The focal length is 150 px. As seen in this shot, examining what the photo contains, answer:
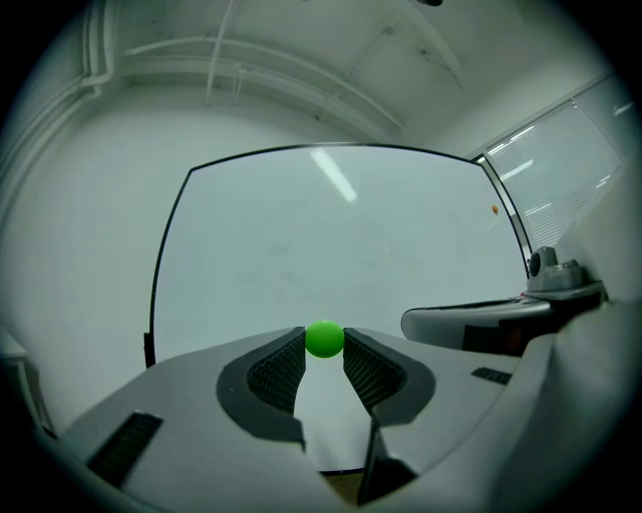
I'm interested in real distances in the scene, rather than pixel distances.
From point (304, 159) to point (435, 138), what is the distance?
1.951 meters

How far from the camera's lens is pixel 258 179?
372 mm

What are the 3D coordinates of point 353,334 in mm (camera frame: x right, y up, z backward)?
(23, -59, -104)

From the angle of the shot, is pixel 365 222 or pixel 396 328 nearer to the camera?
pixel 396 328

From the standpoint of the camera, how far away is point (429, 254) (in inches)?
11.63

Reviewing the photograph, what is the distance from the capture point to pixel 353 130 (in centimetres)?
179.6

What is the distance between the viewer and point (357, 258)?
298 millimetres

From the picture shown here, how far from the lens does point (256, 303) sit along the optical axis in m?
0.274

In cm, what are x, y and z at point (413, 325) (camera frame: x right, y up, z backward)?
(7.1, -5.5, -10.0)

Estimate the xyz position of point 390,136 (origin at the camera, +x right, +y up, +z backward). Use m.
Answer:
(1.004, 1.736, -1.772)

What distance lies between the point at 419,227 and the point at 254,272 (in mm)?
381

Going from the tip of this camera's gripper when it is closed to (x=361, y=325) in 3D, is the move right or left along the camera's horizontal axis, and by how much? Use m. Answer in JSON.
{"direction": "right", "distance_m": 0.064}

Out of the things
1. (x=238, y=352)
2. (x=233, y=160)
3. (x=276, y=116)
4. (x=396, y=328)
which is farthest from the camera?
(x=276, y=116)

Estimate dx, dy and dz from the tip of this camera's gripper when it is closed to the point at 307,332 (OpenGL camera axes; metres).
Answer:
(-0.020, -0.008, -0.002)

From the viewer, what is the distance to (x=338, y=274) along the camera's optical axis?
28.9 cm

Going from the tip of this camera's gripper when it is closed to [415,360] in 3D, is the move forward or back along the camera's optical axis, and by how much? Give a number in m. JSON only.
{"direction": "back", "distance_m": 0.055}

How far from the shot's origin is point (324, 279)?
28.7 cm

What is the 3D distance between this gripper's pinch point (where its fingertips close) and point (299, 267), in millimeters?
195

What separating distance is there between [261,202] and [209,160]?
2.879 ft

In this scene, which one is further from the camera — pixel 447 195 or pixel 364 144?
pixel 364 144

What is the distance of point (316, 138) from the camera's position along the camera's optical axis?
1.436 meters

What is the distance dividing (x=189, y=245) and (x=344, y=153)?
50.1cm

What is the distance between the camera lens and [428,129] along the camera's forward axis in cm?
129.6

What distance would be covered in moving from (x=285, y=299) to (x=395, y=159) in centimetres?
48.8

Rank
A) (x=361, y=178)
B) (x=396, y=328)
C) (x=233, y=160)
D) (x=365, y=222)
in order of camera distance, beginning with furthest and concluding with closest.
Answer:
(x=233, y=160) → (x=361, y=178) → (x=365, y=222) → (x=396, y=328)

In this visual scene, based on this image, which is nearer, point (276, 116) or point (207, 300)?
point (207, 300)

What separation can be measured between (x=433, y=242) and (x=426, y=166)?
0.900ft
